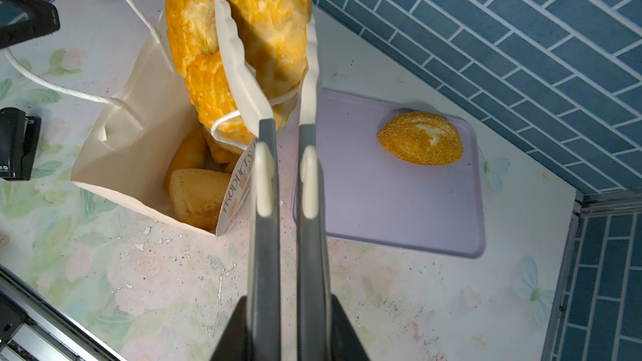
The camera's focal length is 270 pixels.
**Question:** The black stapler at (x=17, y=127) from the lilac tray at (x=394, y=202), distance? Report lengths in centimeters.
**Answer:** ~64.2 cm

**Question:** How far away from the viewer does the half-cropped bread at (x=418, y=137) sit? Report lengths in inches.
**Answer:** ~19.7 in

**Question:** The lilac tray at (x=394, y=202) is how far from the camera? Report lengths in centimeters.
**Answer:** ~51.1 cm

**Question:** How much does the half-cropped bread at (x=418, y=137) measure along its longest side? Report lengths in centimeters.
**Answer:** ~15.9 cm

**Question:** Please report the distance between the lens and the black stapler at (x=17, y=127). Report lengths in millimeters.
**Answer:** ~406 mm

